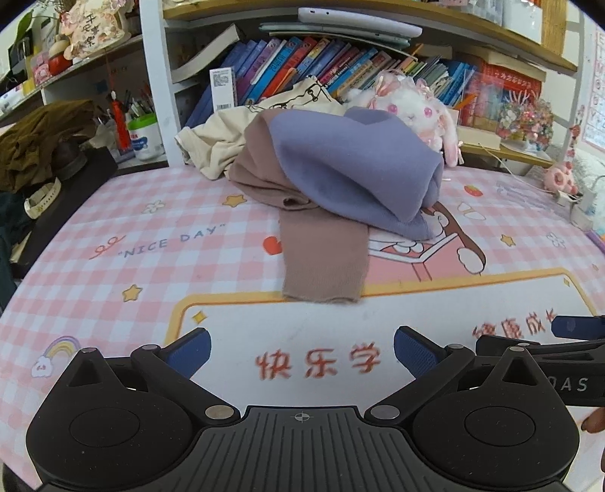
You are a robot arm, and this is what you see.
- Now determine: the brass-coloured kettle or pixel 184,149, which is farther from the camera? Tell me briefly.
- I don't see a brass-coloured kettle.
- If I'm looking through this camera, how far away is the lilac-blue garment? No need to be exact. Tell me briefly.
- That's 28cm.
- Locate the mauve-brown garment and estimate the distance from the camera (cm).
- 321,260, 30cm
- Point to the cream printed cloth, then give the depth in cm.
- 220,140, 46cm
